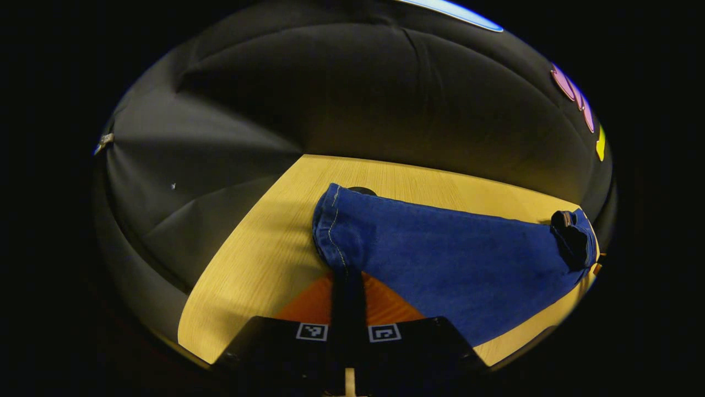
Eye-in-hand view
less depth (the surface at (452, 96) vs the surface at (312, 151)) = the surface at (452, 96)
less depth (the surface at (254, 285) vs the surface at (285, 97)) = the surface at (254, 285)
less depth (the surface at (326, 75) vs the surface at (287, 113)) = the surface at (326, 75)
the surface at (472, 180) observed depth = 0.306 m
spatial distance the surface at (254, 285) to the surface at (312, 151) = 0.284 m
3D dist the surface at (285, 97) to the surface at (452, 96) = 0.257 m
